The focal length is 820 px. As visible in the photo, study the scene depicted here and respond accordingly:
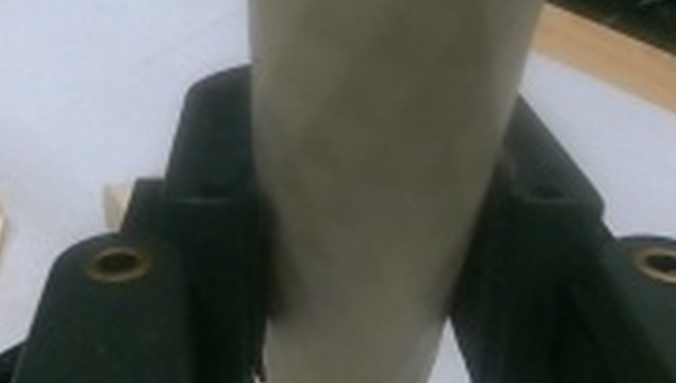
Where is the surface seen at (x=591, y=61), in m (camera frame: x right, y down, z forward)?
(0.140, -0.073, 0.461)

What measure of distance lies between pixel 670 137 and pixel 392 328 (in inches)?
13.26

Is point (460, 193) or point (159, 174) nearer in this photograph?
point (460, 193)

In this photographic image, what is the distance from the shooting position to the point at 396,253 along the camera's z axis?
0.265 feet

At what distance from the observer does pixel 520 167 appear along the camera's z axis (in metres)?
0.08

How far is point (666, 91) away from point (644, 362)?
1.378 feet

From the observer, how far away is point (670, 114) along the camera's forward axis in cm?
40.4

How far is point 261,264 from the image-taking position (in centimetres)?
8.8

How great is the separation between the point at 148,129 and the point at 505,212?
0.26m

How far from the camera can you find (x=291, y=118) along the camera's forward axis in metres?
0.07

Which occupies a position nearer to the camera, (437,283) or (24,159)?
(437,283)

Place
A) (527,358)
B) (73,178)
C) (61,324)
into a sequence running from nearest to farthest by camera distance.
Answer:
(61,324), (527,358), (73,178)

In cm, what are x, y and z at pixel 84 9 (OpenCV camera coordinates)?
(-12.3, -8.8, 38.3)

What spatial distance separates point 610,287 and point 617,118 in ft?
1.12

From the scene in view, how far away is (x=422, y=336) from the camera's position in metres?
0.09

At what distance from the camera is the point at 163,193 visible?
3.10 inches

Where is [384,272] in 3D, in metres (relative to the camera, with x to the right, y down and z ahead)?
(0.004, 0.008, 0.083)

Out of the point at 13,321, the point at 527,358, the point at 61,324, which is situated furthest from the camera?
the point at 13,321

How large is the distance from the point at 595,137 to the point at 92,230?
0.23 m

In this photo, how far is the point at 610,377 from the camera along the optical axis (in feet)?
0.24

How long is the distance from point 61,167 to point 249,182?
24.0cm

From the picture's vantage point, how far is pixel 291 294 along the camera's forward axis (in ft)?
0.29
